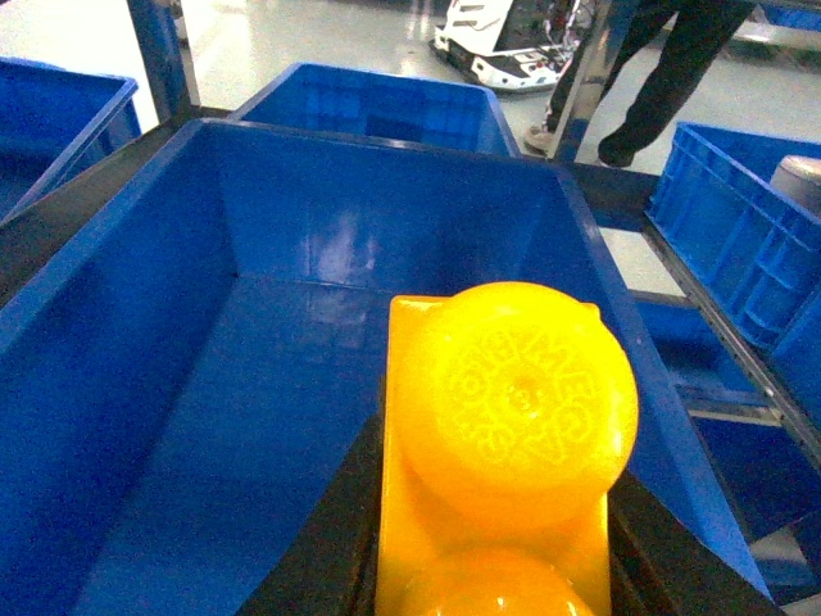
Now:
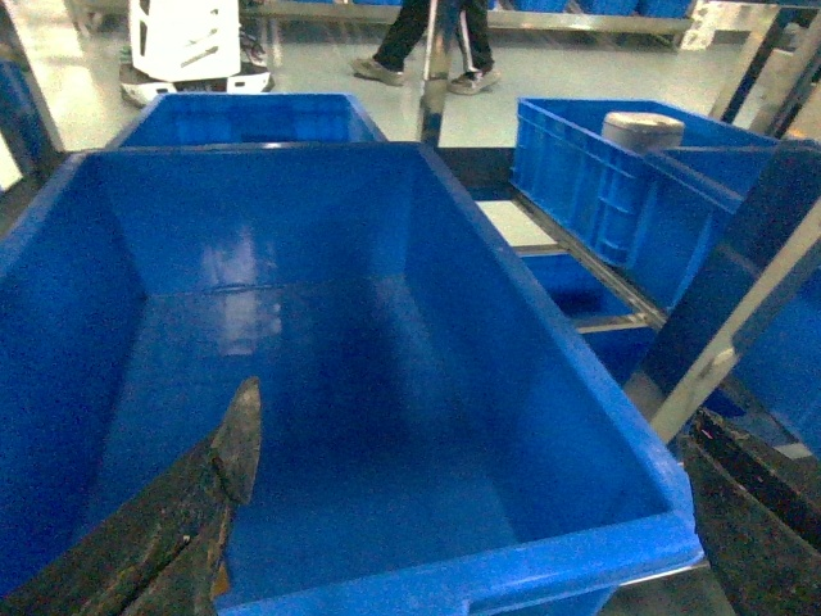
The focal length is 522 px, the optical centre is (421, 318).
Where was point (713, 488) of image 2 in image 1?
on the gripper
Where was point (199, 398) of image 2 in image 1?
[259, 404]
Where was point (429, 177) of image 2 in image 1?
[561, 212]
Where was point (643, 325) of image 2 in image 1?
[775, 424]
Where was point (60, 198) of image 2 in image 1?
[164, 170]
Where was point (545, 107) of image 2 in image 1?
[709, 138]
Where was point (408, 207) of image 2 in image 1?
[528, 235]
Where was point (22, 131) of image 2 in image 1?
[165, 78]
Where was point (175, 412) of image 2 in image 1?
[231, 415]
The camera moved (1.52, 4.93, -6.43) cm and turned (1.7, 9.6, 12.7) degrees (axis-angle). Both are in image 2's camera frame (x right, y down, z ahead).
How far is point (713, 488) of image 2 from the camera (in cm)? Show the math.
In image 1: it moves with the camera, so can't triangulate
Depth ≈ 9.3 cm
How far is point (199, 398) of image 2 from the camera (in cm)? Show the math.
In image 1: (259, 404)
Lens distortion: small
Corrected for the turn = (259, 404) rotated by (-1.7, -9.6, -12.7) degrees = (183, 472)
Parallax in y = 472 - 398 = 74 px
Pixels from centre = 472 - 318 = 154 px
Depth = (focal length × move down - pixels from centre × move ahead) / parallax = (522 × 4.93 - 154 × (-6.43)) / 74 = (2573.46 - (-990.22)) / 74 = 3563.68 / 74 = 48.2 cm
